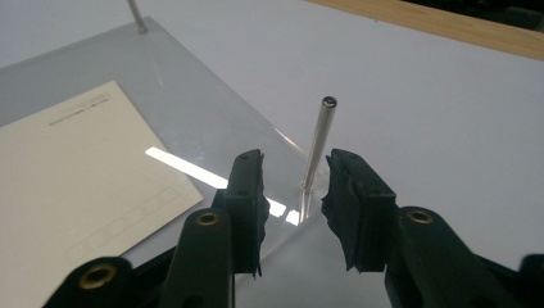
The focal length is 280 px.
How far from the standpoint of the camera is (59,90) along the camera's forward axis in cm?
21.4

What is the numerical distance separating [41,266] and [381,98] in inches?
9.34

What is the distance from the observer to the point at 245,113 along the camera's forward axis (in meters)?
0.204

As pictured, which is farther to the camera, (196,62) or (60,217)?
(196,62)

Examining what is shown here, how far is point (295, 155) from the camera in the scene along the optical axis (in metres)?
0.182

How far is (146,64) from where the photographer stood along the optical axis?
0.235 meters

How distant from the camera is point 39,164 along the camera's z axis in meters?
0.174

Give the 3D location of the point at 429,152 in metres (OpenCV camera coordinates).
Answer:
(0.105, -0.001, 0.185)

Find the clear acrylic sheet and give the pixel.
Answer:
(193, 109)

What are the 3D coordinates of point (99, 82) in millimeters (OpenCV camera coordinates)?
(-137, -56, 220)

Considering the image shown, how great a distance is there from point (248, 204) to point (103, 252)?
0.375ft

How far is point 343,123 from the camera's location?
0.199m

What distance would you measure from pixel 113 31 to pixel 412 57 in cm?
27.9

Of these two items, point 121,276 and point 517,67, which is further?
point 517,67

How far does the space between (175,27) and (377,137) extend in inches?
8.46

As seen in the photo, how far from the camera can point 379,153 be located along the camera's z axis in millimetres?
185

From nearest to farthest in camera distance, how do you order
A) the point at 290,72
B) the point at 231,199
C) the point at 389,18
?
the point at 231,199, the point at 290,72, the point at 389,18

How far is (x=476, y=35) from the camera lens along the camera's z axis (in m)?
0.300
